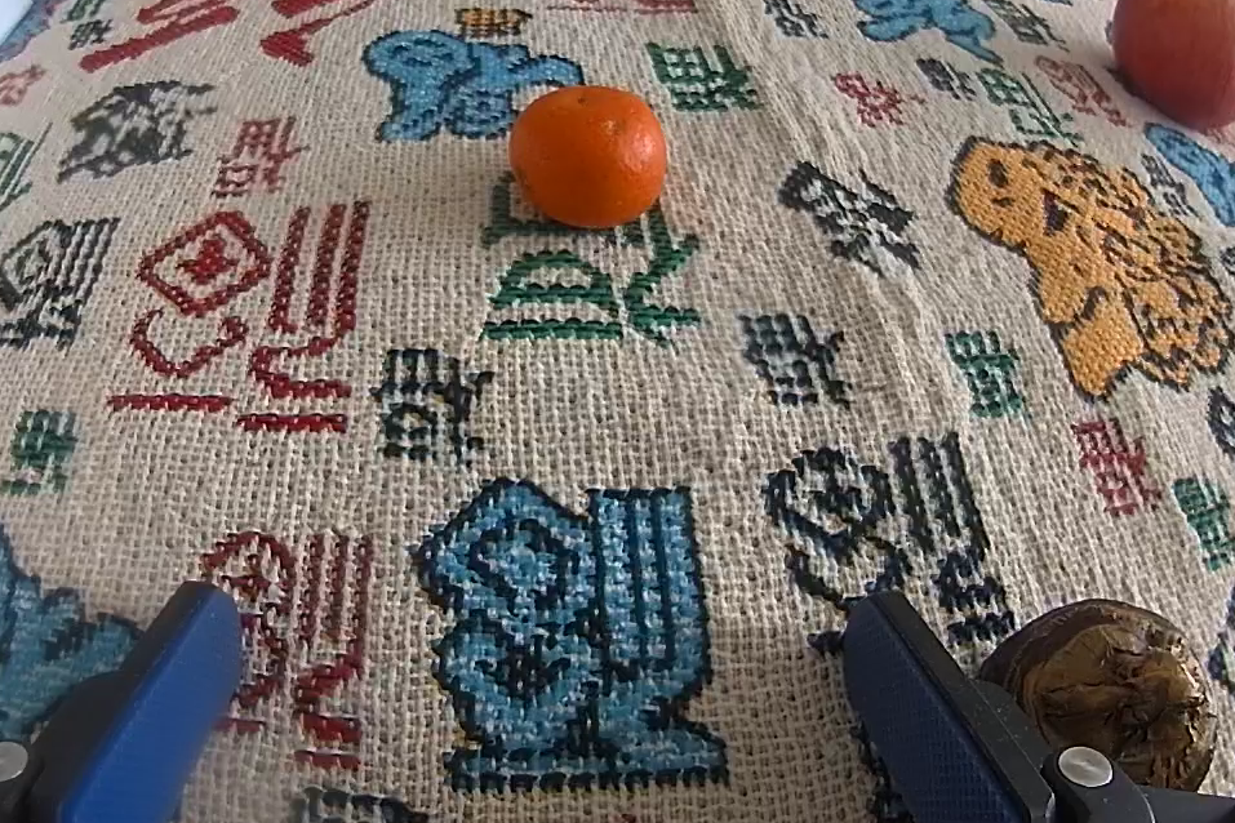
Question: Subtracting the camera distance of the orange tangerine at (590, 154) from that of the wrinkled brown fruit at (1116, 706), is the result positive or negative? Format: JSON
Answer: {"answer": "negative"}

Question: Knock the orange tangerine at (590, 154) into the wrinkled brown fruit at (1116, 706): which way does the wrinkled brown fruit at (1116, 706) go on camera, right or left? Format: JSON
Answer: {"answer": "right"}

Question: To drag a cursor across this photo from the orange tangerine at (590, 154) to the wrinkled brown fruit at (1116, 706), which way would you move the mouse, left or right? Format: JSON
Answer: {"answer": "right"}

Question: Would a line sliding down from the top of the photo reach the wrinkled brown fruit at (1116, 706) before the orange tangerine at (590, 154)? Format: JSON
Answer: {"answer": "no"}

